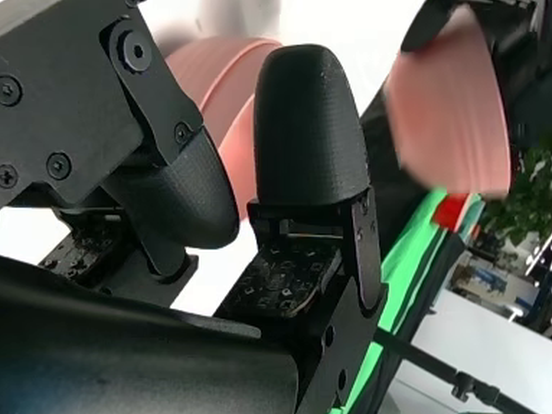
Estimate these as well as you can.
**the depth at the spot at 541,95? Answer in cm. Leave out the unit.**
31

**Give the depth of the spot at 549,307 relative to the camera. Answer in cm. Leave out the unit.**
463

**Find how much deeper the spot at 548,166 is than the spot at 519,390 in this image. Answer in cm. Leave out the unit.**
141

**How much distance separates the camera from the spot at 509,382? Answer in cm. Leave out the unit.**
162

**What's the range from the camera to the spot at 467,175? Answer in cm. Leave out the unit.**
34

